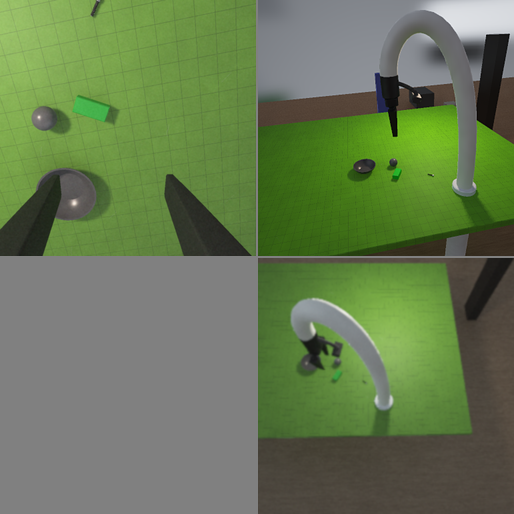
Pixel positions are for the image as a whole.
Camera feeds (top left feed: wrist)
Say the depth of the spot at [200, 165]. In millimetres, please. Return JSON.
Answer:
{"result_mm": 399}
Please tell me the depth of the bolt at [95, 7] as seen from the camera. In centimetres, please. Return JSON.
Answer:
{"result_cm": 31}
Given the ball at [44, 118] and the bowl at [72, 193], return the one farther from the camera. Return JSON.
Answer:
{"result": "bowl"}
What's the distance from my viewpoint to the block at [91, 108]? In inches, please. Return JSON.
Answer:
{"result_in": 13}
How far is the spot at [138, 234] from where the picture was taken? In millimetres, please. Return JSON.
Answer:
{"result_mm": 439}
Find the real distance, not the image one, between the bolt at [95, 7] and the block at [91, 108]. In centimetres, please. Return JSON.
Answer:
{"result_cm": 15}
